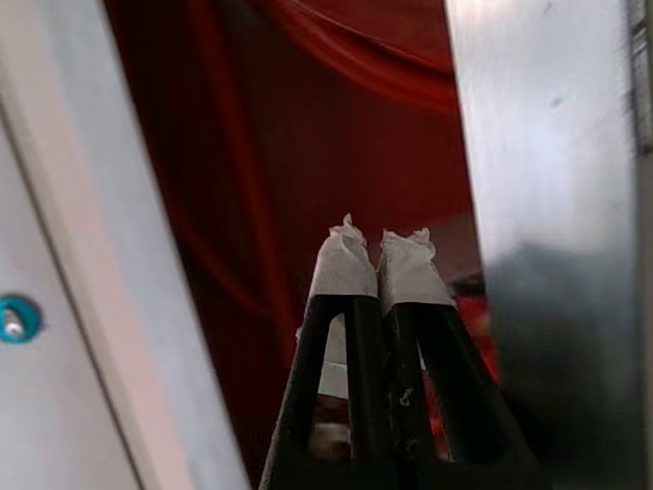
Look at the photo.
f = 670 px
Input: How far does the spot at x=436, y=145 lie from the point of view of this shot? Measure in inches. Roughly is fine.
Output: around 23 in
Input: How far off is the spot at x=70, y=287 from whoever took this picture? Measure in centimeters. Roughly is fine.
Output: around 64 cm
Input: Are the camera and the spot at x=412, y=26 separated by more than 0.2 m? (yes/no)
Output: yes
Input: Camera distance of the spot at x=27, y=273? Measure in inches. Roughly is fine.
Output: around 25 in
